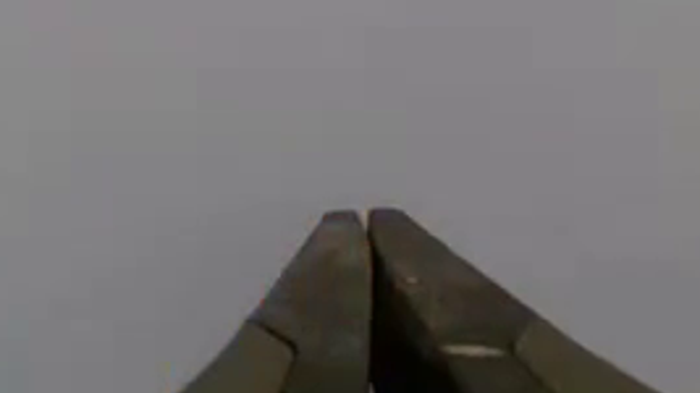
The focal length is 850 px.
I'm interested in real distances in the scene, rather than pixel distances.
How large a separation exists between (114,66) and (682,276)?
0.336ft

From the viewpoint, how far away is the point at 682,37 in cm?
15.3

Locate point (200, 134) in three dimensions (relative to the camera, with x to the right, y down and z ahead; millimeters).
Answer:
(-26, -11, 143)

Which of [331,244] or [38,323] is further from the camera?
[38,323]

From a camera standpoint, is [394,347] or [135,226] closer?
[394,347]

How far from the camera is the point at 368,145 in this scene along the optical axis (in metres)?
0.15

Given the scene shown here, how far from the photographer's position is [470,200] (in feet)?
0.48

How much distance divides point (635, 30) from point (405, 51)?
1.61 inches

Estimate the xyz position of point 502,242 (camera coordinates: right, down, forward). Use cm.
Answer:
(2.5, 0.7, 14.7)

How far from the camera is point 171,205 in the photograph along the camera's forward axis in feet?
0.47

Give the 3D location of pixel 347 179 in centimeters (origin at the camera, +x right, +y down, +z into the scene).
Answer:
(-0.1, -0.3, 14.5)

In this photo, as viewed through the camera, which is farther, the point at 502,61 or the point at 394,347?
the point at 502,61

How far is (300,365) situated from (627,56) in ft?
0.35

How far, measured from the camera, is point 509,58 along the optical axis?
0.490 feet

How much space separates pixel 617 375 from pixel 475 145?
0.08 m

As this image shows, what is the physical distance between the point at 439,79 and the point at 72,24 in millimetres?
64

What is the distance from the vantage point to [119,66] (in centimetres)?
14.3

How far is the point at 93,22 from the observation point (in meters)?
0.14

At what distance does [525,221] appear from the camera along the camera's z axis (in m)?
0.15

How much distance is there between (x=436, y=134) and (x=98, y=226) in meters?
0.06

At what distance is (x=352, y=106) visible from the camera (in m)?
0.15
